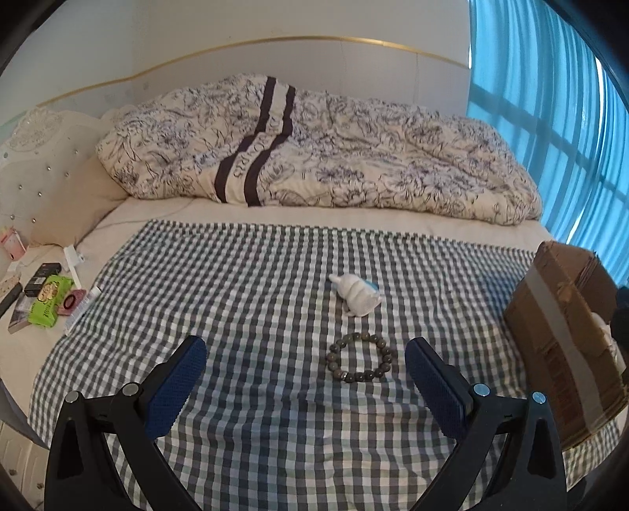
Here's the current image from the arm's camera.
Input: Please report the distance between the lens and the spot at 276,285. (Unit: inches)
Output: around 14.7 inches
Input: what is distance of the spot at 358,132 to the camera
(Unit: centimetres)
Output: around 72.6 centimetres
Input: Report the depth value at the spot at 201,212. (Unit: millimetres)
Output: around 571 millimetres
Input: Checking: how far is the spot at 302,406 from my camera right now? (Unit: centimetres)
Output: around 23.2 centimetres
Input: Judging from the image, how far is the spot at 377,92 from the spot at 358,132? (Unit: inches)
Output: around 20.9 inches
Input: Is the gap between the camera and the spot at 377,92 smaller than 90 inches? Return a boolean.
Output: true
